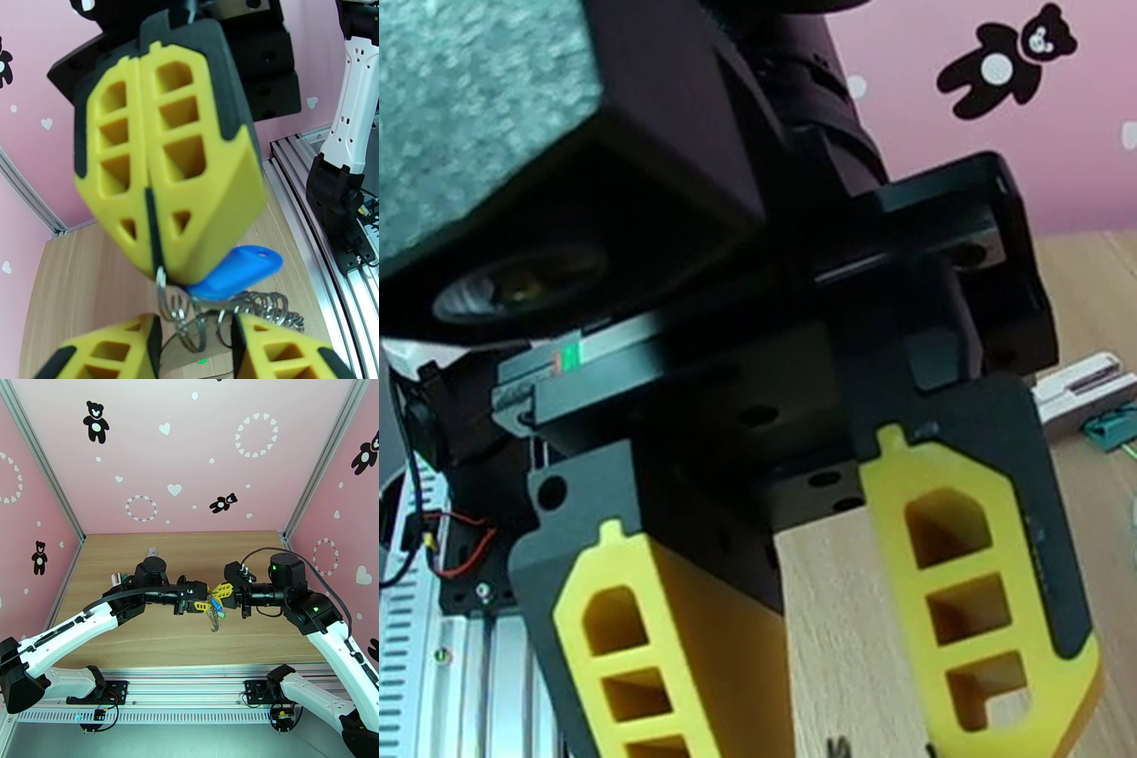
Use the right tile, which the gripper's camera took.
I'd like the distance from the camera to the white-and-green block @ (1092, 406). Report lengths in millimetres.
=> 598 mm.
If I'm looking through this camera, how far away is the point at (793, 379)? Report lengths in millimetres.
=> 139 mm.
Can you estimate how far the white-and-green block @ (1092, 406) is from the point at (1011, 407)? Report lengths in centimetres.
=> 52.6 cm.
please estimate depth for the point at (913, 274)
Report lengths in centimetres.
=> 13.0 cm.
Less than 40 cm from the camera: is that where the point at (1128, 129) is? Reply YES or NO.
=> NO.
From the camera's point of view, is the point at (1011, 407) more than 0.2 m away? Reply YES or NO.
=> NO.
